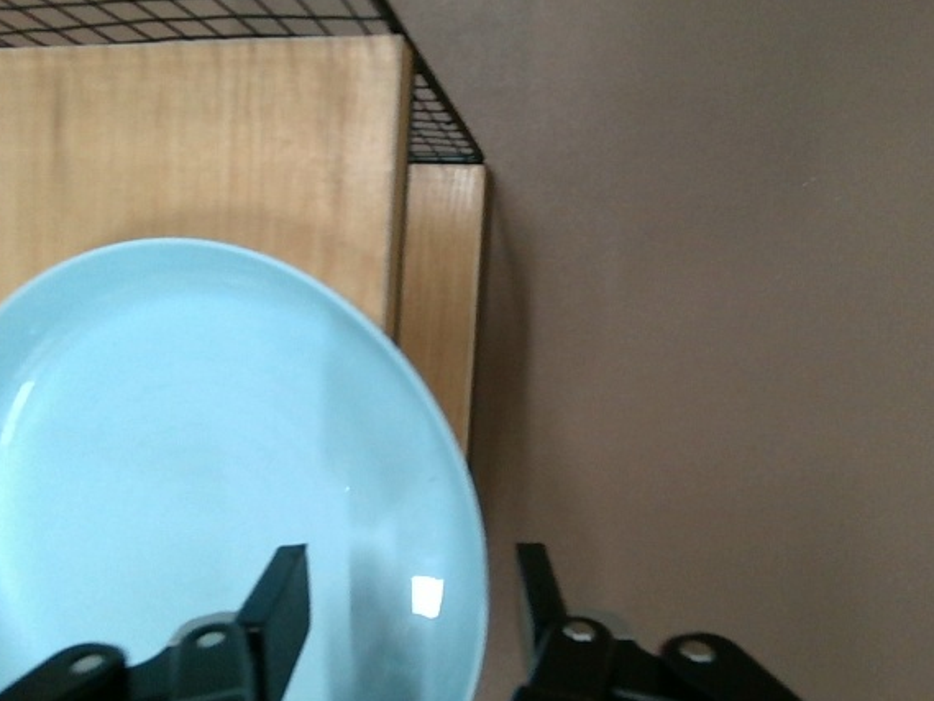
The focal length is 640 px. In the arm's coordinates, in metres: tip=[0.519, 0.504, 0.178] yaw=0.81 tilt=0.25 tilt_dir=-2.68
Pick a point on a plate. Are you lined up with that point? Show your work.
Plate: at (173, 409)
Spot straight below the gripper: (420, 560)
Error right in the picture ≈ -0.078 m
Error up in the picture ≈ 0.039 m
Picture right, in the arm's axes = (cos(yaw), sin(yaw)) = (cos(0.81), sin(0.81)) = (0.689, 0.724)
Picture up, in the arm's axes = (-sin(yaw), cos(yaw)) = (-0.724, 0.689)
Move = error right × picture right + error up × picture up = -0.078 × (0.689, 0.724) + 0.039 × (-0.724, 0.689) = (-0.082, -0.030) m
Goal = tip + move = (0.519, 0.504) + (-0.082, -0.030) = (0.437, 0.474) m
Length of the move = √((-0.082)² + (-0.030)²) = 0.087 m
Lined up (within 0.02 m)? 0.087 ≥ 0.02, so no
